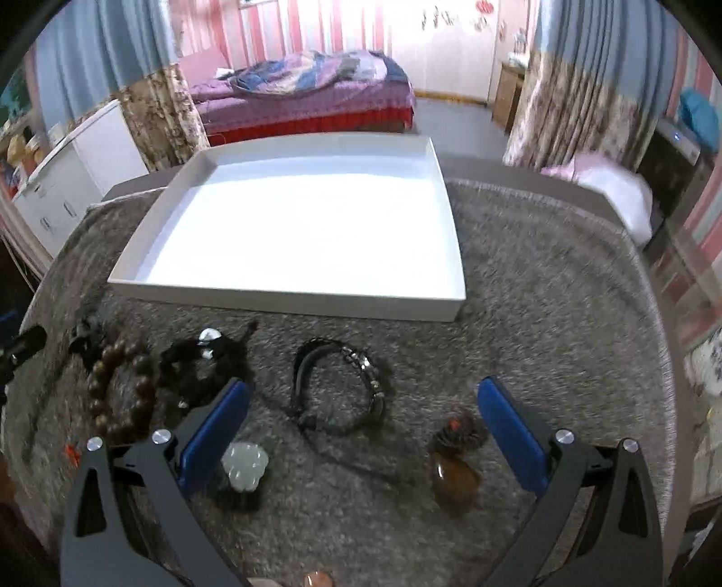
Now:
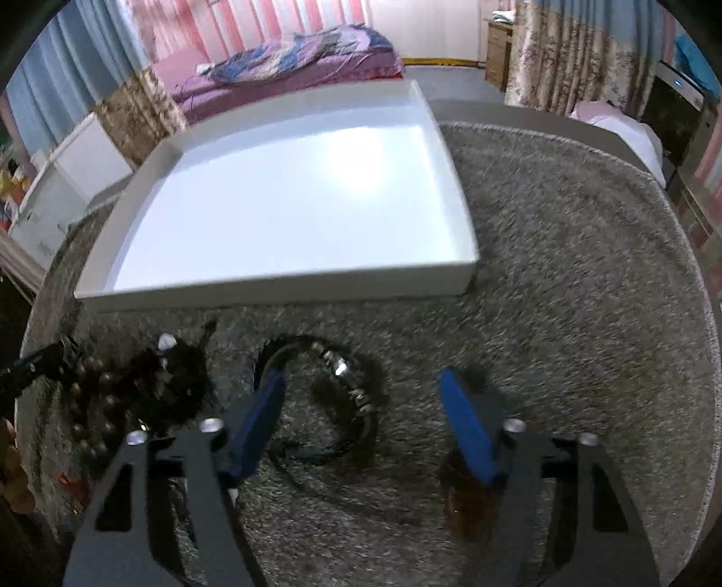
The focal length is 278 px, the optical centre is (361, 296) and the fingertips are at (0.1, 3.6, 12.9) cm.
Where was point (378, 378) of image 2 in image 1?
[387, 375]
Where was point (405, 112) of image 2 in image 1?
[418, 166]
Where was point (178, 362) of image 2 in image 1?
[223, 352]
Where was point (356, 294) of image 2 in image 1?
[374, 314]
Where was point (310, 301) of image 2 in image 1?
[338, 315]
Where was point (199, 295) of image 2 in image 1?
[240, 299]
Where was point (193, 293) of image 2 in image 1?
[235, 297]
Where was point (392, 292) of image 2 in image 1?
[401, 316]
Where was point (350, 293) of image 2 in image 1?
[370, 313]
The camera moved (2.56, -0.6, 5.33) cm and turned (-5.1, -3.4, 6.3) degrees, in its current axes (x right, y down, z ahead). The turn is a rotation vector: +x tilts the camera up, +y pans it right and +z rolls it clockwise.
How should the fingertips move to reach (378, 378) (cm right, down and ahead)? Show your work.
Same point in image 1: (387, 375)
Lens distortion: small
Without the rotation = (387, 375) rotated by (5.1, 3.4, -6.3) degrees = (410, 345)
Disparity in y = 345 - 378 = -33 px
Pixels from centre = 345 - 296 = 49 px
Depth = (focal length · move down - pixels from centre · move ahead) / disparity = (278 · (-0.6) - 49 · 5.33) / (-33) = (-166.8 - 261.17) / (-33) = -427.97 / (-33) = 13.0 cm
Right of the camera = (x - centre x) · depth / focal length = (378 - 361) · 13.0 / 278 = 0.8 cm
Down from the camera = (y - centre y) · depth / focal length = (378 - 296) · 13.0 / 278 = 3.8 cm
Offset = (right, down, depth) - fingertips = (0.8, 3.8, 13.0) - (0.1, 3.6, 12.9) = (0.7, 0.2, 0.1) cm
Is that point where the fingertips would close? yes
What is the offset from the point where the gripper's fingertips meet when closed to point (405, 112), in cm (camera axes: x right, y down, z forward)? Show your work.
Same point in image 1: (418, 166)
Lens distortion: too large to triangulate
Depth by eye ≈ 24.6 cm
Right of the camera ≈ 4.7 cm
Down from the camera ≈ -19.6 cm
Offset = (right, down, depth) - fingertips = (4.7, -19.6, 24.6) - (0.1, 3.6, 12.9) = (4.6, -23.2, 11.7) cm
Is that point where the fingertips would close? no
